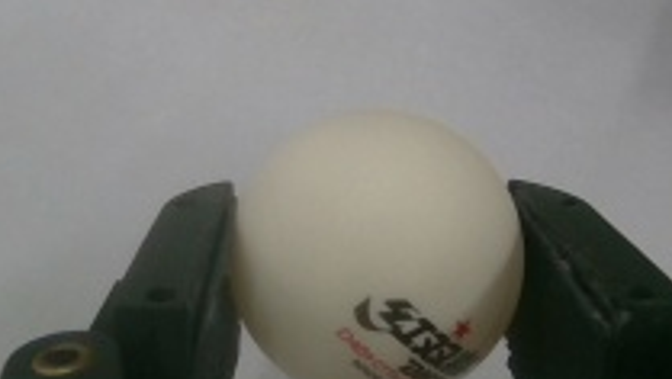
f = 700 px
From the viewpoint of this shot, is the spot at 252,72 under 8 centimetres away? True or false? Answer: False
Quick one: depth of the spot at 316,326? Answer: About 7.0 centimetres
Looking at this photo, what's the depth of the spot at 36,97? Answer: About 17.7 centimetres
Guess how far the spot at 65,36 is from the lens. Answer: About 19.0 centimetres
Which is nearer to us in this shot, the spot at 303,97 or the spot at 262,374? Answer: The spot at 262,374
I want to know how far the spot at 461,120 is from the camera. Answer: About 20.1 centimetres
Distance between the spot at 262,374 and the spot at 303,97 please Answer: About 8.0 centimetres
